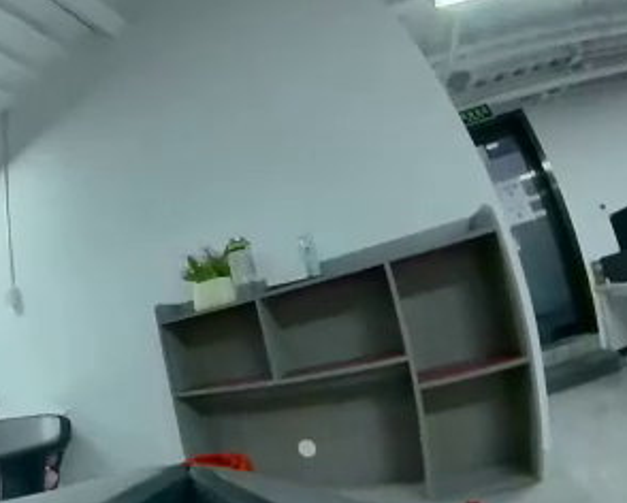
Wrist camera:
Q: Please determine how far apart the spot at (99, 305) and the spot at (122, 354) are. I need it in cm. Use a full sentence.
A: The distance from the spot at (99, 305) to the spot at (122, 354) is 22.2 cm.
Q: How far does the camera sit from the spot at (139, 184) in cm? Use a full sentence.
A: Measured from the camera, the spot at (139, 184) is 107.0 cm away.
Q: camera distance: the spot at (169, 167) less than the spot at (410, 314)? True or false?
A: False
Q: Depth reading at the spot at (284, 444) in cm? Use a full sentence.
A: The estimated depth of the spot at (284, 444) from the camera is 81.2 cm.
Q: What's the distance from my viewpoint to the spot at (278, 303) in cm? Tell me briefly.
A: The depth at the spot at (278, 303) is 91.5 cm.
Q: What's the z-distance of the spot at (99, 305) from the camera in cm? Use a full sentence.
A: The spot at (99, 305) lies at roughly 101.7 cm from the camera.
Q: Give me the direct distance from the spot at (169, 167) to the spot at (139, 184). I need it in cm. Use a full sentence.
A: The direct distance between the spot at (169, 167) and the spot at (139, 184) works out to 13.8 cm.
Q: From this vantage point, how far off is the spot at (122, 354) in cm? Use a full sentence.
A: Seen from the camera, the spot at (122, 354) lies at a depth of 96.8 cm.
